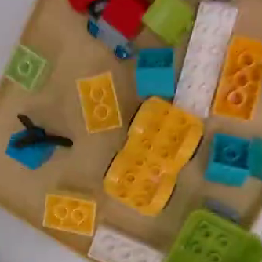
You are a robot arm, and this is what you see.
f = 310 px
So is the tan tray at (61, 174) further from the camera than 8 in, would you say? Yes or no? yes
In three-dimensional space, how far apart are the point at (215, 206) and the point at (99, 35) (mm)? 188 mm
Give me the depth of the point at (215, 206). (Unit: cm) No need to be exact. 28 cm
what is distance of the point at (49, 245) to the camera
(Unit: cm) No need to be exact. 32 cm
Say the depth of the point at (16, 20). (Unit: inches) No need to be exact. 12 in
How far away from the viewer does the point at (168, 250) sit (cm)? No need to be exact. 30 cm
